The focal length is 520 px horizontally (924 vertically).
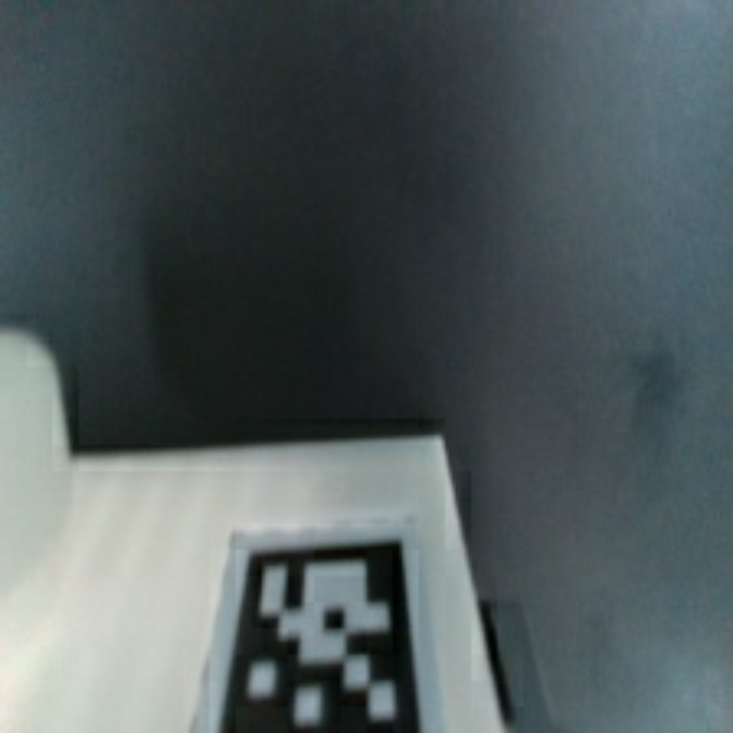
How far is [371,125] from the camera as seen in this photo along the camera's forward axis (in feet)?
0.24

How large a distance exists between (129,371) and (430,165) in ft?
0.16

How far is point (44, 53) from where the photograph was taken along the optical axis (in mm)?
69

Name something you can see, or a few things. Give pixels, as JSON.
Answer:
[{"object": "tray", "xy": [328, 639]}]

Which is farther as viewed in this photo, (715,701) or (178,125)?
(715,701)

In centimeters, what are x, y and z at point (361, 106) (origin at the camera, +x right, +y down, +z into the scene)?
(-0.1, -2.0, 7.1)

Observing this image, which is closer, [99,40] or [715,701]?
[99,40]

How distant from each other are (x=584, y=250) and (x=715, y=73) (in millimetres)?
22

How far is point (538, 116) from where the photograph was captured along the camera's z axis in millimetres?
73

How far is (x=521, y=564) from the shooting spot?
0.09 meters

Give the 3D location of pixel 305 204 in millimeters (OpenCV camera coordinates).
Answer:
(-9, -13, 74)

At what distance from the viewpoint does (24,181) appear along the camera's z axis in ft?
0.24

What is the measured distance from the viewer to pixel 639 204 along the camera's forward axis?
76 millimetres

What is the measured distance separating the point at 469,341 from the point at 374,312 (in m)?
0.01

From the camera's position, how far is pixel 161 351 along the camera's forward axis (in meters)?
0.08

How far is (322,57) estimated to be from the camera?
0.229 feet

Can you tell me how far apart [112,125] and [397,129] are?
39 mm
